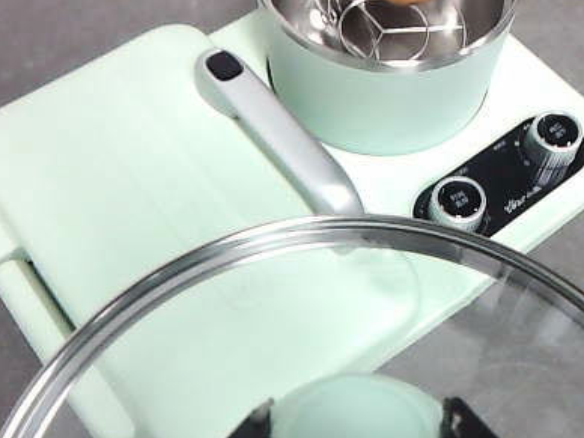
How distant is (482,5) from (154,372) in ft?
0.972

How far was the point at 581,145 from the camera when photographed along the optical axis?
437mm

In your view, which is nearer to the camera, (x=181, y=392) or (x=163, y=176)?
(x=181, y=392)

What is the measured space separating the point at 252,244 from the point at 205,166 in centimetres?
23.5

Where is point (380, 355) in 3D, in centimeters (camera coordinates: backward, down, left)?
(-34.7, 7.1, -4.5)

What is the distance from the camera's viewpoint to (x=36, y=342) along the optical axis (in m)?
0.379

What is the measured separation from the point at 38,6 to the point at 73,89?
0.199 metres

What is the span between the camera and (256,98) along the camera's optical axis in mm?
382

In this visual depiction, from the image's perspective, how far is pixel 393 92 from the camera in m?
0.386

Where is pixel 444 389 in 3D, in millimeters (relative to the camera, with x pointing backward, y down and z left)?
(-406, 104, -93)

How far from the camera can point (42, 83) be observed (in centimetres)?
55.6

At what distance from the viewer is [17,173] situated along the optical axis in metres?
0.411

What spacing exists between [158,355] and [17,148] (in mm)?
158

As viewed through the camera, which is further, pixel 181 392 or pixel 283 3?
pixel 283 3

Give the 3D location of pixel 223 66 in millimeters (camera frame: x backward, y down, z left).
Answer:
(-391, -84, 37)

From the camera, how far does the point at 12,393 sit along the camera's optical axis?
1.430 feet

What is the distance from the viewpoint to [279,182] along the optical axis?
39.7 centimetres

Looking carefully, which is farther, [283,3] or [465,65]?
[283,3]

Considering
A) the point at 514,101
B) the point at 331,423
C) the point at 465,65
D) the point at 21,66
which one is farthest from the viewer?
the point at 21,66

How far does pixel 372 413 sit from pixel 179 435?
24.6 centimetres

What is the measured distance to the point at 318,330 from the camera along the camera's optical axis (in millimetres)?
348

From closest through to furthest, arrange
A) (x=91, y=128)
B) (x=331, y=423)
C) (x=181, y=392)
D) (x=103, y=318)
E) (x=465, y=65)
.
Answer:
1. (x=331, y=423)
2. (x=103, y=318)
3. (x=181, y=392)
4. (x=465, y=65)
5. (x=91, y=128)

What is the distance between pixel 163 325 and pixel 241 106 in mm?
125
